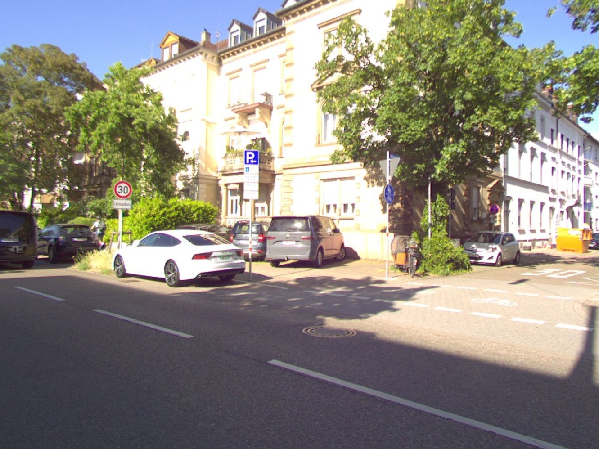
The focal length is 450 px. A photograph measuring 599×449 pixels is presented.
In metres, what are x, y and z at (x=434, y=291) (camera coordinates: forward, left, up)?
(11.61, -3.52, -1.70)

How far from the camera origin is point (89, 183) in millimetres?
42775

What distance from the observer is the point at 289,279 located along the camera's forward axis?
1382cm

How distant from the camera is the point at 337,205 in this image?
72.8 feet

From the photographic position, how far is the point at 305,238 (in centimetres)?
1539

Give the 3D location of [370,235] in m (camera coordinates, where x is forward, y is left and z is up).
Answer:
(20.65, -3.28, -0.46)

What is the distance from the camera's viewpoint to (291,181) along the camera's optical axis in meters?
24.2

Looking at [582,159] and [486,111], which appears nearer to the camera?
[486,111]

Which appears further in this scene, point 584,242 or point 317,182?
point 584,242

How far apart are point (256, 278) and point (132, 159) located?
6.24m

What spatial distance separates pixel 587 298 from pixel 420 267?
570 centimetres

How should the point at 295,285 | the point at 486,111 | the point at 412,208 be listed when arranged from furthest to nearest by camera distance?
1. the point at 412,208
2. the point at 486,111
3. the point at 295,285

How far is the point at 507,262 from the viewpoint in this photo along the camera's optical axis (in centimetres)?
1979

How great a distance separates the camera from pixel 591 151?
51597 mm

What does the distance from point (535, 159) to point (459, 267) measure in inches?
918

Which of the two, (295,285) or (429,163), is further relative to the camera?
(429,163)

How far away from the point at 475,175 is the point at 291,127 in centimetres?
1121

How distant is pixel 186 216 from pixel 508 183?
21155 millimetres

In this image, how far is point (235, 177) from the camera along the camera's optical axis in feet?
89.3

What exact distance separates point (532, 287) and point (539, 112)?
624 centimetres

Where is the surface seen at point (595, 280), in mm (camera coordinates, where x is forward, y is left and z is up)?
(15219, -10225, -1884)

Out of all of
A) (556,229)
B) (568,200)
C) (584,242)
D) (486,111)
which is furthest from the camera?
(568,200)

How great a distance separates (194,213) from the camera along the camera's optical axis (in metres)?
24.5
